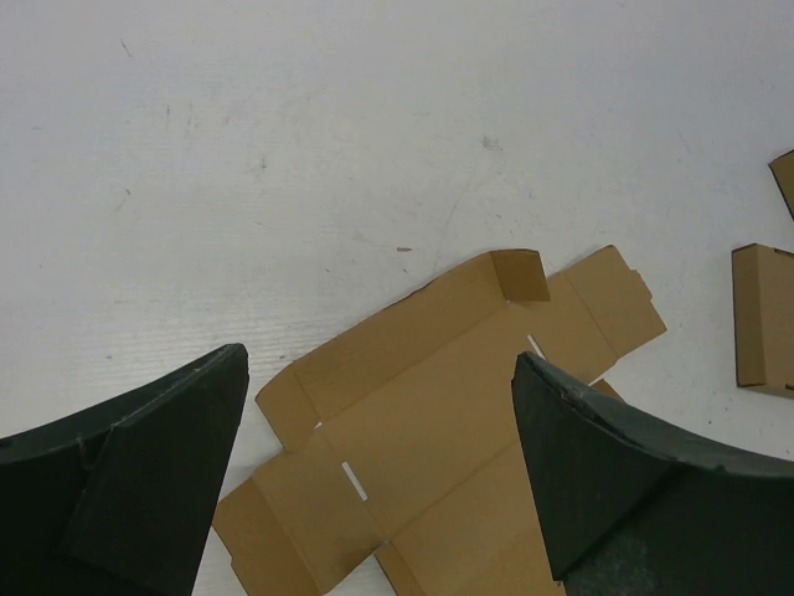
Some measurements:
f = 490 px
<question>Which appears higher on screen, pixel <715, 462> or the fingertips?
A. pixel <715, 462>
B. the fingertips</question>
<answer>B.</answer>
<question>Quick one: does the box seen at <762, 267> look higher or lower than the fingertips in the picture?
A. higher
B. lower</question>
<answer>A.</answer>
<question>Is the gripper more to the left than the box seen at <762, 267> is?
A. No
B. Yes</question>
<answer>B.</answer>
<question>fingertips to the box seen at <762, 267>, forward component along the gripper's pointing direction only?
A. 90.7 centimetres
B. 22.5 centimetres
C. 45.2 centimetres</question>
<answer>B.</answer>
